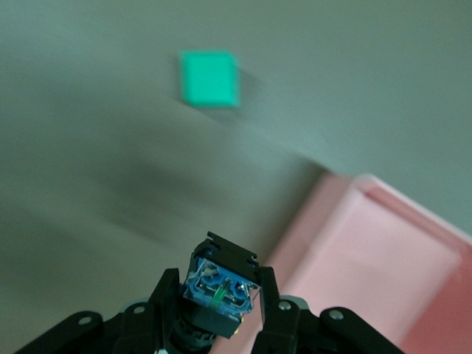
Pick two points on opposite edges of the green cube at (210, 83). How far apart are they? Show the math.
Physical size ≈ 5.3 cm
Edge pixels: (210, 51), (210, 106)
Size in pixels = 106 − 51 = 55 px
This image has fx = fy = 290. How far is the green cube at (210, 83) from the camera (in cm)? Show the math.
Depth = focal length × physical size ÷ size in pixels = 290 × 5.3 ÷ 55 = 27.9 cm
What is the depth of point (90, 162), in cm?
33.8
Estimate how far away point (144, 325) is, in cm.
10.5
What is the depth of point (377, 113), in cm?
34.1
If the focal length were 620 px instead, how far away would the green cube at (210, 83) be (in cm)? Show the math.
Depth = focal length × physical size ÷ size in pixels = 620 × 5.3 ÷ 55 = 59.7 cm
